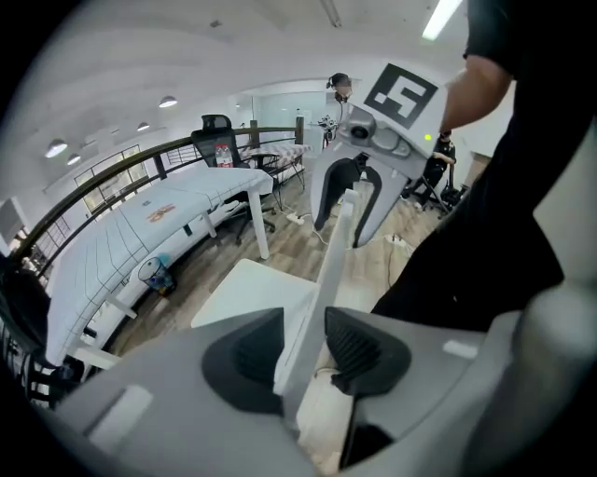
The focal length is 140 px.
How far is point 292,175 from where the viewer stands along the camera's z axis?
289.0 centimetres

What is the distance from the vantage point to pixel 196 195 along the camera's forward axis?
494mm

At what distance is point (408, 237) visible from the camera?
5.140ft

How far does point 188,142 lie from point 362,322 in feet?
5.135

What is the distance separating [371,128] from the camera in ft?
0.342

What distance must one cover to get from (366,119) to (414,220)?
250.3 centimetres

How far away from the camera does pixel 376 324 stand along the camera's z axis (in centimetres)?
6.1

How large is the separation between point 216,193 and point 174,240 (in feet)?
3.866

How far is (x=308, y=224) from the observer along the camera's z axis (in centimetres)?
159.5

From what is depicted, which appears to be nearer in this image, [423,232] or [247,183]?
[247,183]

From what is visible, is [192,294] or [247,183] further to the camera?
[192,294]

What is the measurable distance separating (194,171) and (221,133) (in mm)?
551

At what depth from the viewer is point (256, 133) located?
1653mm

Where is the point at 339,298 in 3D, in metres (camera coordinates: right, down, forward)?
(0.279, 0.451, 0.991)

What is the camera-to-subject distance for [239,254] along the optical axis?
1213 millimetres

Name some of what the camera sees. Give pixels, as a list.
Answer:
- small bin (156, 273)
- thin white backrest (322, 279)

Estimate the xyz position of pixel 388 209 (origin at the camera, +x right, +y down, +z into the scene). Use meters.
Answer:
(0.089, -0.031, 0.130)

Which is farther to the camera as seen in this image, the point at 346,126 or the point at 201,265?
the point at 201,265
